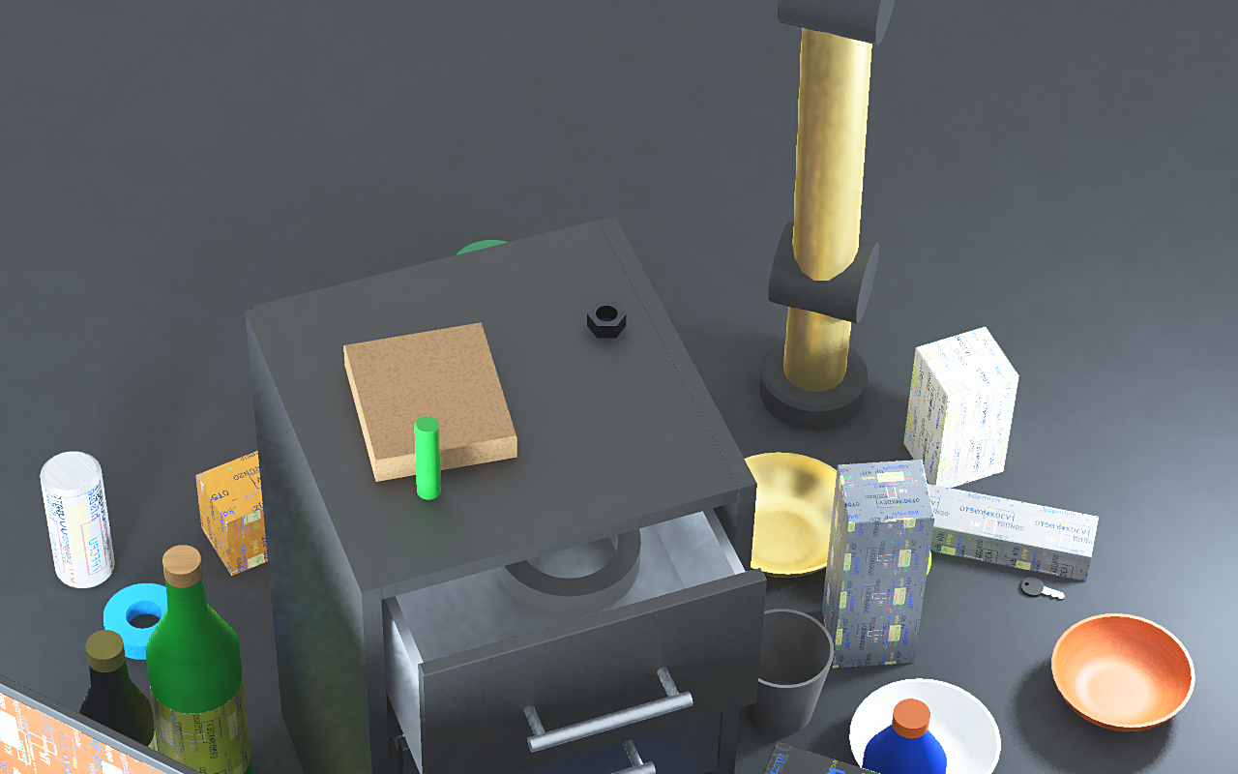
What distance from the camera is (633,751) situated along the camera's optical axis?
2517 mm

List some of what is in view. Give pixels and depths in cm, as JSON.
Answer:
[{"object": "cup", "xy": [789, 671], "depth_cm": 287.5}]

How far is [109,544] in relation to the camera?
2.927 meters

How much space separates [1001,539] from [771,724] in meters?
0.292

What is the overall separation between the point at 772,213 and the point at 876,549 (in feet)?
1.961

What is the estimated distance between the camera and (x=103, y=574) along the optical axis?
2.937 metres

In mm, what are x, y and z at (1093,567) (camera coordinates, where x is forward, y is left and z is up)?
(2984, -432, -164)

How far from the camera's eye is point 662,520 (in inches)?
93.07

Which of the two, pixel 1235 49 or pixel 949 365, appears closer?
pixel 949 365

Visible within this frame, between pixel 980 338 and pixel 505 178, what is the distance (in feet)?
1.881

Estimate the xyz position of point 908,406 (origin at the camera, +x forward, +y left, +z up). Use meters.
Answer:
(3.043, -0.269, -0.018)

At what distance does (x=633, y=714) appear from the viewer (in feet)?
7.664

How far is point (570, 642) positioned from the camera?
2.304m

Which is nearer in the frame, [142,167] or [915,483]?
[915,483]

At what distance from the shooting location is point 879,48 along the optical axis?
11.348 feet

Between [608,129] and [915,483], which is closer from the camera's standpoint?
[915,483]

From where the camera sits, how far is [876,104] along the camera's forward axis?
11.157ft

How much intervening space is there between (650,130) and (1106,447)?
60.5 cm
